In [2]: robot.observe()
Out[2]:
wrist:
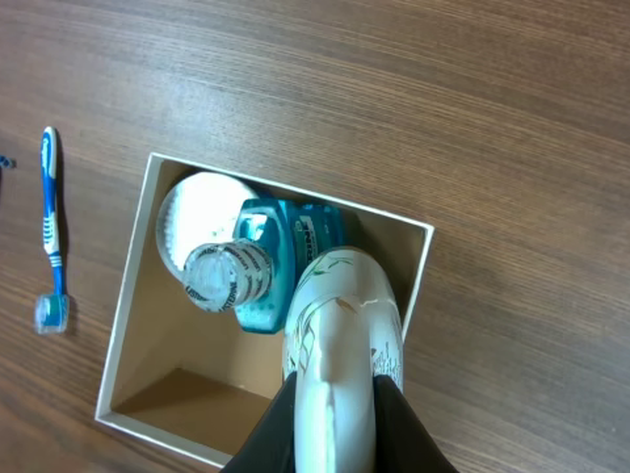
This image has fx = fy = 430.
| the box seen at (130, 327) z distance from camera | 30.1 cm |
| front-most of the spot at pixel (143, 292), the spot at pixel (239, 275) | the spot at pixel (239, 275) |
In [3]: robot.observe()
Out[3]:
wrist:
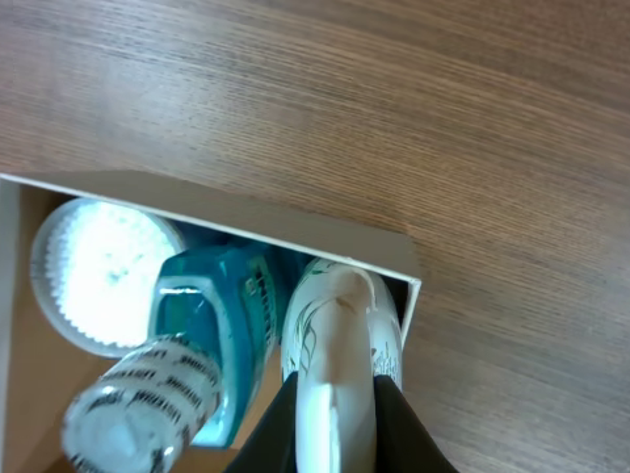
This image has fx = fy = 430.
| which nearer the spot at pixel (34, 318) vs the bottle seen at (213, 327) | the bottle seen at (213, 327) |
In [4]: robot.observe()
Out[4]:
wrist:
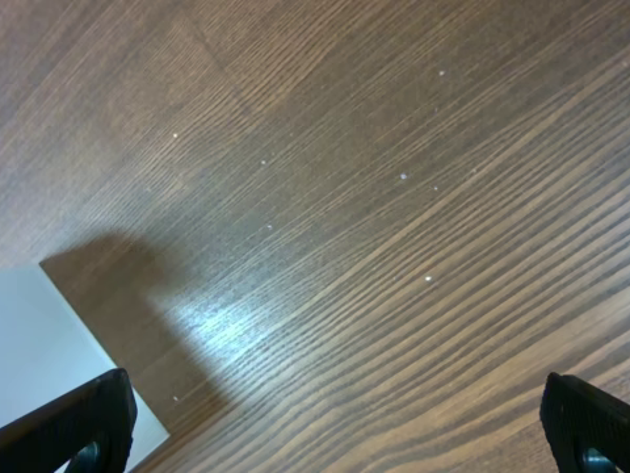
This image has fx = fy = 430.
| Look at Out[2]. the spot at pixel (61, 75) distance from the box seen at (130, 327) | 26.2 cm |
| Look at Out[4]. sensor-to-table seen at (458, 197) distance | 26.1 cm |
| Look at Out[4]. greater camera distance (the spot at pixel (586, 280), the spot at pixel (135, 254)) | the spot at pixel (135, 254) |
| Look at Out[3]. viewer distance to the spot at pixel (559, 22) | 22.9 cm |
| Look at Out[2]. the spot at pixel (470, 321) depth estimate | 33.5 cm |
